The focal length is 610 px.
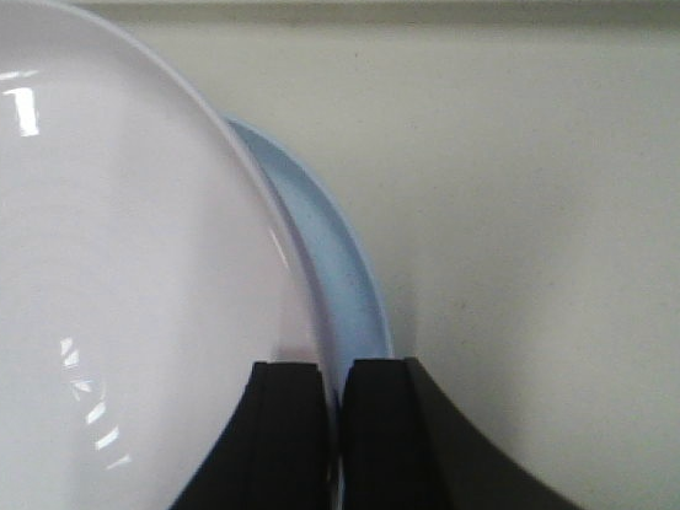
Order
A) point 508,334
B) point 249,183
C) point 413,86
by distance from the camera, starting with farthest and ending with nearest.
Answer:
point 413,86
point 508,334
point 249,183

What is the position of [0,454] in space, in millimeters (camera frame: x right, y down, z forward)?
(-93, 55, 170)

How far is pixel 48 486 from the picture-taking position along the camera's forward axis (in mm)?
165

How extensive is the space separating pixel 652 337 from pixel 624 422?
0.022m

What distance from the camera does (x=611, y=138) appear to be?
16.5 cm

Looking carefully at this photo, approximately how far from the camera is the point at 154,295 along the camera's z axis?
15.3 centimetres

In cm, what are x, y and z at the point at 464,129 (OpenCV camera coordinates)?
(3.7, -3.7, 18.1)

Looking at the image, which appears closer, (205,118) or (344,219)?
(205,118)

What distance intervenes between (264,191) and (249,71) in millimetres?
99

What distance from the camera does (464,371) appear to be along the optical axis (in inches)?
6.60

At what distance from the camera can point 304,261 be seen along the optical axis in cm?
14.7

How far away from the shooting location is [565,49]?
0.174m

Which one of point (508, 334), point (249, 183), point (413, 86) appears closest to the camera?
point (249, 183)

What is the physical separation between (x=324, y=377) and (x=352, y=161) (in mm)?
98

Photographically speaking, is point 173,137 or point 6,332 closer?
point 173,137

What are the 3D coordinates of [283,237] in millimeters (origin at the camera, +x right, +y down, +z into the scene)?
(-12, -4, 132)

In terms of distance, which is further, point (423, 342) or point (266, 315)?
point (423, 342)

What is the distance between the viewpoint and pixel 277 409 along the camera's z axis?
9.8 cm

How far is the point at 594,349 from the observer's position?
0.514 feet

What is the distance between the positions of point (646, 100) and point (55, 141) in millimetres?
154

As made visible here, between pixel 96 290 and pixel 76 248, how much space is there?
0.012 metres

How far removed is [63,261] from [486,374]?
11.6 cm

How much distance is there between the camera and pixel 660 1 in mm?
163
